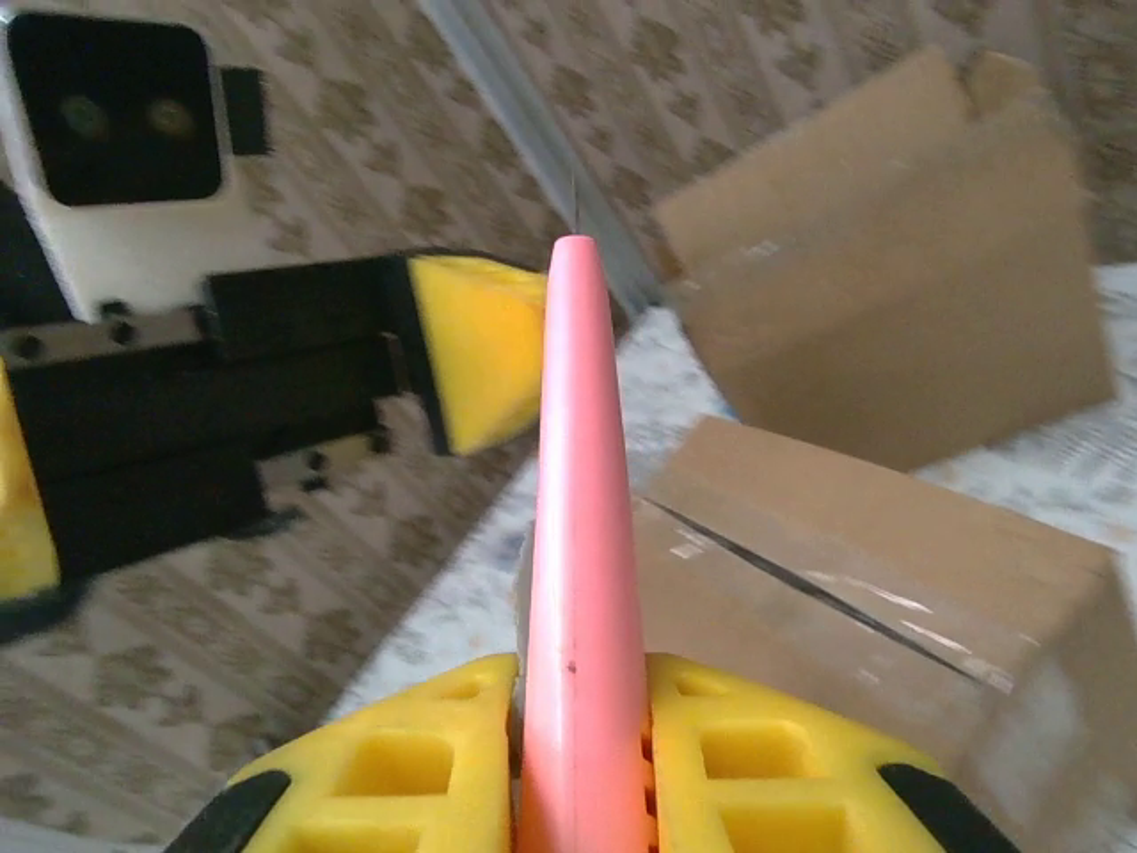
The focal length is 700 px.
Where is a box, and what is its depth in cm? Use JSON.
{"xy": [885, 302], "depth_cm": 42.7}
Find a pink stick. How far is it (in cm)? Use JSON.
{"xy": [587, 683], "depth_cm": 7.0}
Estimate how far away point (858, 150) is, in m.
0.506
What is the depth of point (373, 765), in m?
0.071
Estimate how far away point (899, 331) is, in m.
0.440
